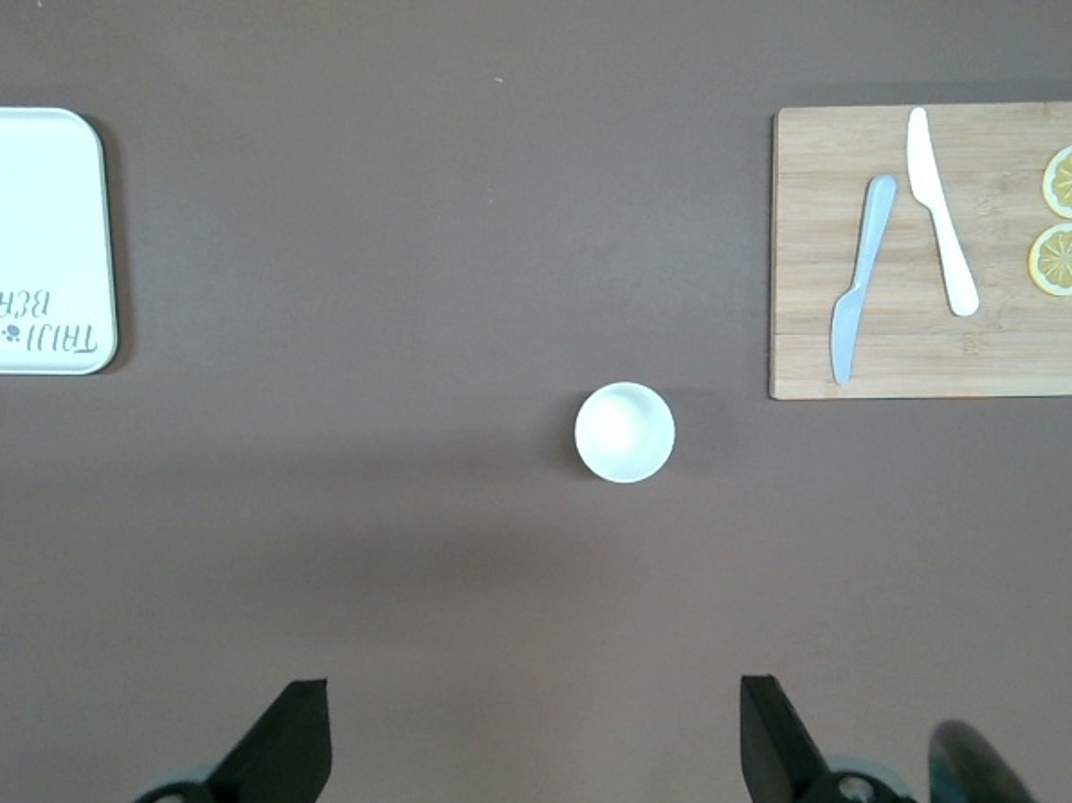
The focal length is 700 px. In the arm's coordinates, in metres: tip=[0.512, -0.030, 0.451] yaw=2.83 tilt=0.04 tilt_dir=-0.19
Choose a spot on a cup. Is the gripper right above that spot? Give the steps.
Cup: pixel (626, 431)
Going straight down, the gripper lands at: (579, 451)
Offset right in the picture ≈ 0.038 m
Offset up in the picture ≈ 0.010 m
Picture right, in the arm's axes = (cos(yaw), sin(yaw)) = (cos(2.83), sin(2.83)) = (-0.952, 0.307)
Picture up, in the arm's axes = (-sin(yaw), cos(yaw)) = (-0.307, -0.952)
Move = offset right · picture right + offset up · picture up = 0.038 · (-0.952, 0.307) + 0.010 · (-0.307, -0.952) = (-0.039, 0.002) m
New position = tip + move = (0.512, -0.030) + (-0.039, 0.002) = (0.473, -0.028) m
Length of the move = √((-0.039)² + 0.002²) = 0.039 m
Lined up (within 0.02 m)? 0.039 ≥ 0.02, so no
